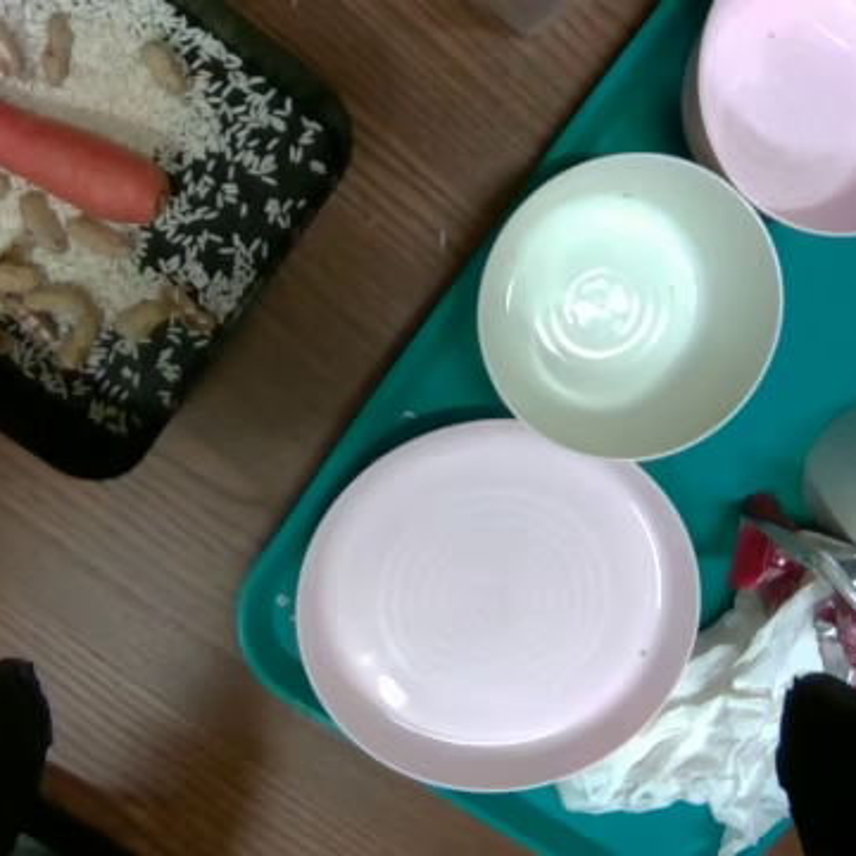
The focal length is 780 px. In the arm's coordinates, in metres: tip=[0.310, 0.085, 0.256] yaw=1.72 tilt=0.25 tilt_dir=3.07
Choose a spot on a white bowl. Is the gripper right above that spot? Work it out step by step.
White bowl: pixel (626, 305)
Going straight down, the gripper lands at: (381, 389)
Offset right in the picture ≈ 0.107 m
Offset up in the picture ≈ 0.037 m
Picture right, in the arm's axes = (cos(yaw), sin(yaw)) = (cos(1.72), sin(1.72)) = (-0.149, 0.989)
Picture up, in the arm's axes = (-sin(yaw), cos(yaw)) = (-0.989, -0.149)
Move = offset right × picture right + offset up × picture up = 0.107 × (-0.149, 0.989) + 0.037 × (-0.989, -0.149) = (-0.053, 0.100) m
Goal = tip + move = (0.310, 0.085) + (-0.053, 0.100) = (0.257, 0.185) m
Length of the move = √((-0.053)² + 0.100²) = 0.113 m
Lined up (within 0.02 m)? 0.113 ≥ 0.02, so no
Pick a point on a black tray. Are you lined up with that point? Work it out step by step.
Black tray: pixel (274, 210)
Going straight down, the gripper lands at: (381, 389)
Offset right in the picture ≈ -0.045 m
Offset up in the picture ≈ 0.076 m
Picture right, in the arm's axes = (cos(yaw), sin(yaw)) = (cos(1.72), sin(1.72)) = (-0.149, 0.989)
Picture up, in the arm's axes = (-sin(yaw), cos(yaw)) = (-0.989, -0.149)
Move = offset right × picture right + offset up × picture up = -0.045 × (-0.149, 0.989) + 0.076 × (-0.989, -0.149) = (-0.068, -0.056) m
Goal = tip + move = (0.310, 0.085) + (-0.068, -0.056) = (0.242, 0.029) m
Length of the move = √((-0.068)² + (-0.056)²) = 0.088 m
Lined up (within 0.02 m)? 0.088 ≥ 0.02, so no
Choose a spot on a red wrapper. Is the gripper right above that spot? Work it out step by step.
Red wrapper: pixel (842, 607)
Going straight down, the gripper lands at: (381, 389)
Offset right in the picture ≈ 0.197 m
Offset up in the picture ≈ -0.088 m
Picture right, in the arm's axes = (cos(yaw), sin(yaw)) = (cos(1.72), sin(1.72)) = (-0.149, 0.989)
Picture up, in the arm's axes = (-sin(yaw), cos(yaw)) = (-0.989, -0.149)
Move = offset right × picture right + offset up × picture up = 0.197 × (-0.149, 0.989) + (-0.088) × (-0.989, -0.149) = (0.058, 0.208) m
Goal = tip + move = (0.310, 0.085) + (0.058, 0.208) = (0.368, 0.293) m
Length of the move = √(0.058² + 0.208²) = 0.216 m
Lined up (within 0.02 m)? 0.216 ≥ 0.02, so no
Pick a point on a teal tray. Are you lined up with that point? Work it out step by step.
Teal tray: pixel (291, 567)
Going straight down, the gripper lands at: (381, 389)
Offset right in the picture ≈ -0.042 m
Offset up in the picture ≈ -0.086 m
Picture right, in the arm's axes = (cos(yaw), sin(yaw)) = (cos(1.72), sin(1.72)) = (-0.149, 0.989)
Picture up, in the arm's axes = (-sin(yaw), cos(yaw)) = (-0.989, -0.149)
Move = offset right × picture right + offset up × picture up = -0.042 × (-0.149, 0.989) + (-0.086) × (-0.989, -0.149) = (0.091, -0.029) m
Goal = tip + move = (0.310, 0.085) + (0.091, -0.029) = (0.401, 0.056) m
Length of the move = √(0.091² + (-0.029)²) = 0.096 m
Lined up (within 0.02 m)? 0.096 ≥ 0.02, so no
